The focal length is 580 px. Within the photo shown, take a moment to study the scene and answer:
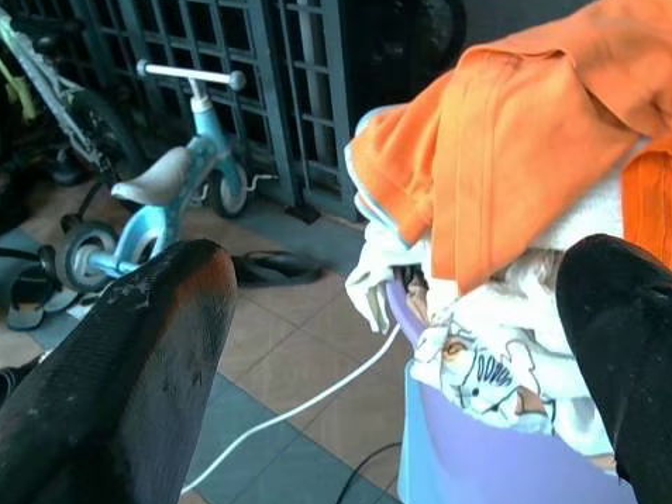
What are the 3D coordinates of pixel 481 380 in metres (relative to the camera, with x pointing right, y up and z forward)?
(0.087, -0.077, 0.342)

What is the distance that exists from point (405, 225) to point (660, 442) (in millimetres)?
275

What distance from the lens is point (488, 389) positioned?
34.0 cm

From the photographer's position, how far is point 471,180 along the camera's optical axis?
31.0 cm

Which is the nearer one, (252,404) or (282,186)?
(252,404)

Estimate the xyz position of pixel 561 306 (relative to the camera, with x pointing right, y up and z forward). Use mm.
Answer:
(41, -10, 103)

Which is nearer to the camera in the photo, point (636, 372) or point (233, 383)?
point (636, 372)

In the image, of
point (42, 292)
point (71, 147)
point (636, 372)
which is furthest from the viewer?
point (71, 147)

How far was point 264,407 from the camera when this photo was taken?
3.484 ft

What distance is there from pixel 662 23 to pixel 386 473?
82.0 cm

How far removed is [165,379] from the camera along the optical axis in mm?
72

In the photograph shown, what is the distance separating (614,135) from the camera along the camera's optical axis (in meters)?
0.28

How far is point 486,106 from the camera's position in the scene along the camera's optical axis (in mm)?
306

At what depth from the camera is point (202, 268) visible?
0.09m

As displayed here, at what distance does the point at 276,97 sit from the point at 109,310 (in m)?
1.31

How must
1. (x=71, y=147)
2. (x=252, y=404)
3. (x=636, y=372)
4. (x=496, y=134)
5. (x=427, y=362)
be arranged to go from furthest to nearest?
(x=71, y=147) → (x=252, y=404) → (x=427, y=362) → (x=496, y=134) → (x=636, y=372)

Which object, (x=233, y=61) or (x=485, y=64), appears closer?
(x=485, y=64)

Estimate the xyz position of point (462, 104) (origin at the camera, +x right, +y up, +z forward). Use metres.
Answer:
(0.071, 0.082, 0.317)

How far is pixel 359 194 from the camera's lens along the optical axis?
1.210 feet

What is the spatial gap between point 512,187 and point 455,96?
0.210 ft

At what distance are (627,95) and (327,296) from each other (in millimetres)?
999

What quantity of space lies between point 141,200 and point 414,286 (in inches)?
35.54

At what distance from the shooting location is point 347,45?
118.2cm
